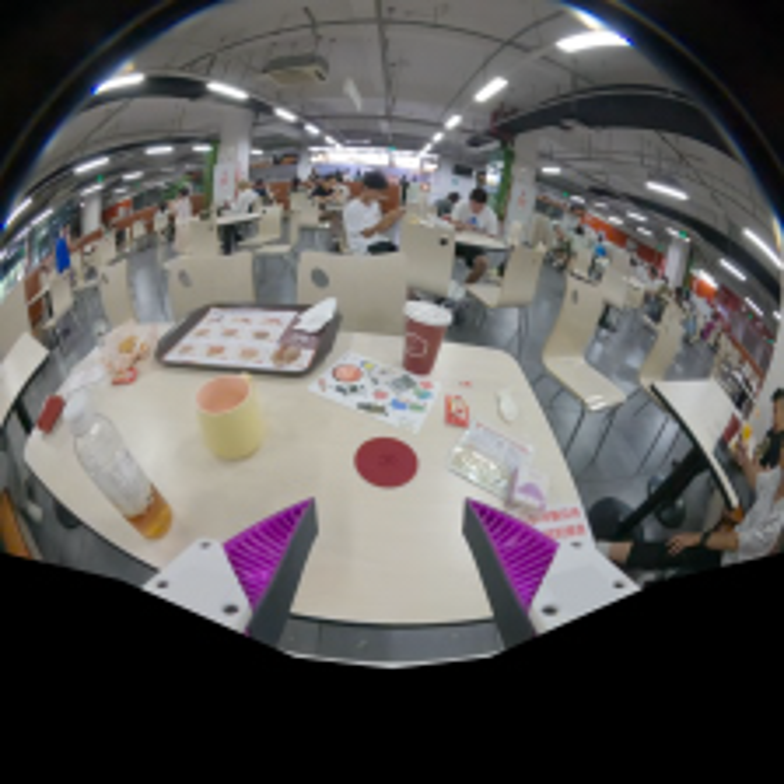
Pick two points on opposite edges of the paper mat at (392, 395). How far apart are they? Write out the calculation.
Actual size: about 21.7 cm
Opposite edges: (325, 370), (430, 409)
Apparent size = sqrt((430 - 325)^2 + (409 - 370)^2) = 112 px
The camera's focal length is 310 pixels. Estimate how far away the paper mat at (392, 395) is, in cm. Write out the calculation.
Distance from the camera = focal length * actual size / apparent size = 310 * 21.7 / 112 = 60.1 cm
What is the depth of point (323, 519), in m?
0.348
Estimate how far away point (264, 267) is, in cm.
343.3
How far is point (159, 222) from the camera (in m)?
4.061
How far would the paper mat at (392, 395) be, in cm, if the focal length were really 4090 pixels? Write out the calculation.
Distance from the camera = focal length * actual size / apparent size = 4090 * 21.7 / 112 = 792.4 cm
